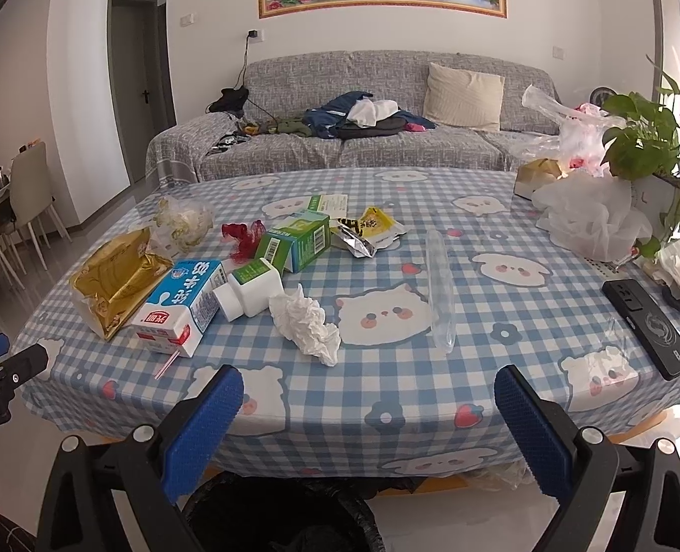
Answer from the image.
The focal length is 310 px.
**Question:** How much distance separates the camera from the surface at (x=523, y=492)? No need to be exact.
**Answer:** 19 inches

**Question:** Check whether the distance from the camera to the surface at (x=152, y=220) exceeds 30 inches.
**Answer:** No

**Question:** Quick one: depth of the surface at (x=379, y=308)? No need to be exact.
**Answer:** 12 inches

